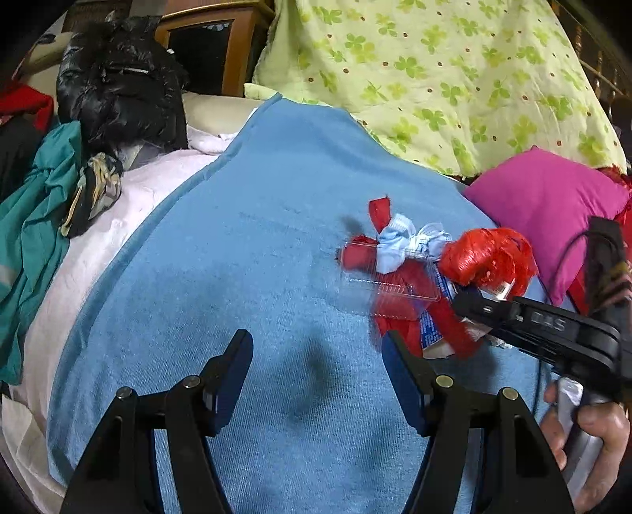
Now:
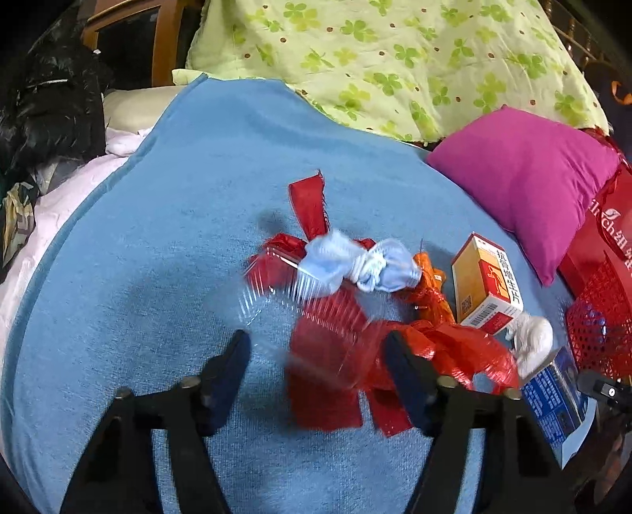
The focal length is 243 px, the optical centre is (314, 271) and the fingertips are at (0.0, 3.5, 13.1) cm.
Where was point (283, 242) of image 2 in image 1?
[363, 240]
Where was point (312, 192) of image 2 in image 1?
[382, 209]
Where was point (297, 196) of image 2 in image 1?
[374, 210]
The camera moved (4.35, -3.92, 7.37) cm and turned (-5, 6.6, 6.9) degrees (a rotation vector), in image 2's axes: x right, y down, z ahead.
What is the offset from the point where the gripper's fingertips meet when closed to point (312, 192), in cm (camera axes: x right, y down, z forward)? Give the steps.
In image 1: (382, 209)
Lens distortion: too large to triangulate
Depth ≈ 15.7 cm
Right of the camera ≈ -0.2 cm
Down from the camera ≈ -5.3 cm
From the fingertips = (right, down, depth) - fingertips = (-0.2, -5.3, 15.7) - (0.0, 3.5, 13.1) = (-0.2, -8.8, 2.6) cm
If I closed now, would that point be between the fingertips? no
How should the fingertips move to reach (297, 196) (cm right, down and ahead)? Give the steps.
In image 1: (374, 210)
Lens distortion: too large to triangulate
Depth ≈ 15.6 cm
Right of the camera ≈ -1.1 cm
Down from the camera ≈ -5.0 cm
From the fingertips = (right, down, depth) - fingertips = (-1.1, -5.0, 15.6) - (0.0, 3.5, 13.1) = (-1.1, -8.5, 2.5) cm
If I closed now, would that point be between the fingertips? no
